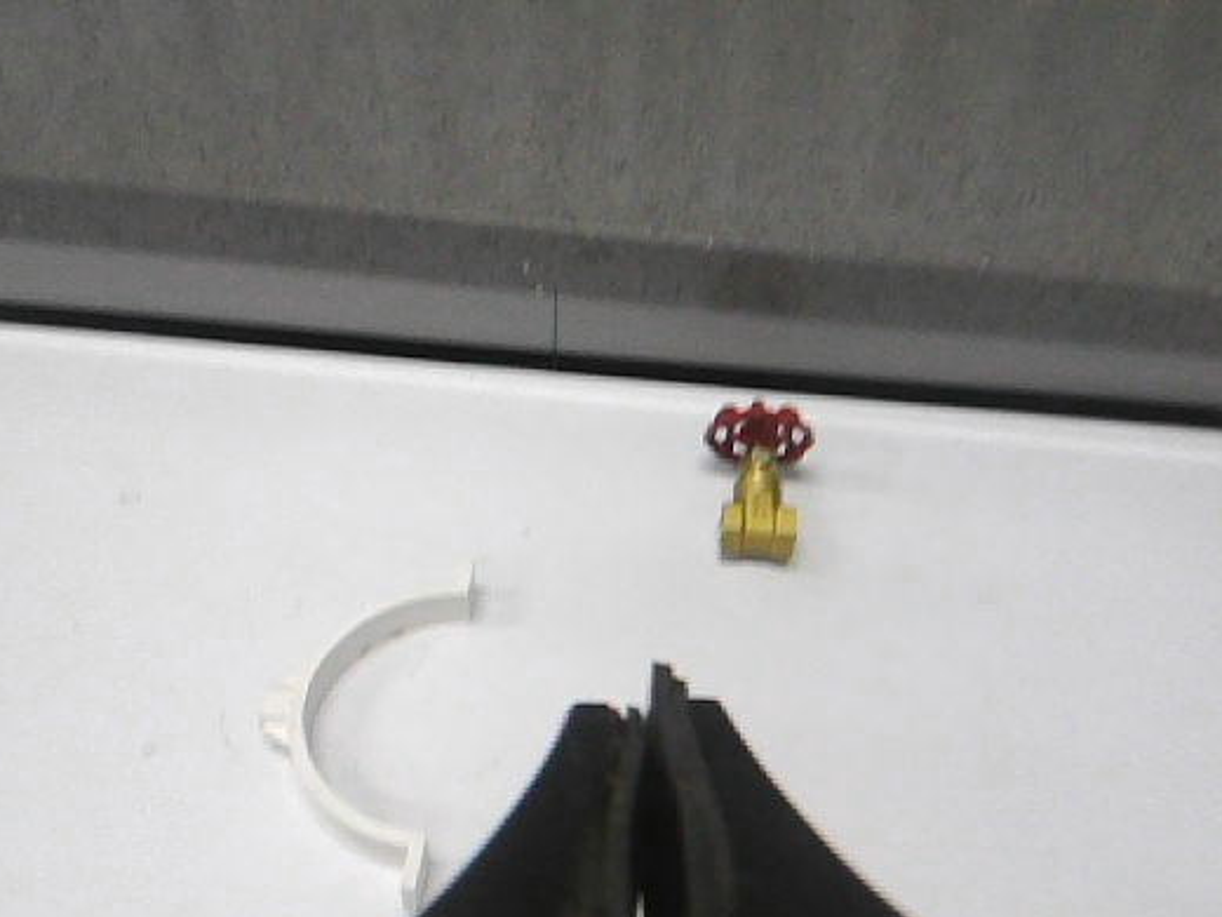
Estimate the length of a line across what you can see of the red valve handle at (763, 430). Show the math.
Real size: about 5.0 cm
Edges: (708, 428), (812, 433)
Apparent size = sqrt((812 - 708)^2 + (433 - 428)^2) = 104 px
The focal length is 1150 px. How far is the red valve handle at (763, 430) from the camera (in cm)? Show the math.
Distance from the camera = focal length * real size / apparent size = 1150 * 5.0 / 104 = 55.3 cm
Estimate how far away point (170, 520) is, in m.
0.53
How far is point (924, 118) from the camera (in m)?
0.59
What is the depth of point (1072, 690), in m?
0.49
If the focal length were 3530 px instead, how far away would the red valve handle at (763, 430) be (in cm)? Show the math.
Distance from the camera = focal length * real size / apparent size = 3530 * 5.0 / 104 = 169.7 cm
